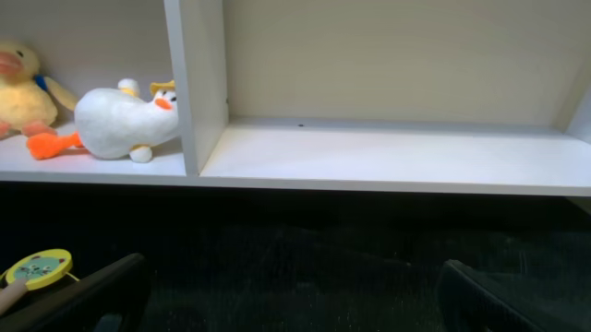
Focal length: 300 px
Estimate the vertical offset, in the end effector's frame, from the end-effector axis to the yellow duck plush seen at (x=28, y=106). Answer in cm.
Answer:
3.6cm down
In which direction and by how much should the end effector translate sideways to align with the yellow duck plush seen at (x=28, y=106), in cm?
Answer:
34.1cm left
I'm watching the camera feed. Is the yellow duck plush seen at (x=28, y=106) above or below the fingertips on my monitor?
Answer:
above
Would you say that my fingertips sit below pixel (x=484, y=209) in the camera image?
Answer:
yes
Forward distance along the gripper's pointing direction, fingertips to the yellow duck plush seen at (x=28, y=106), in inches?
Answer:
about 11.5in
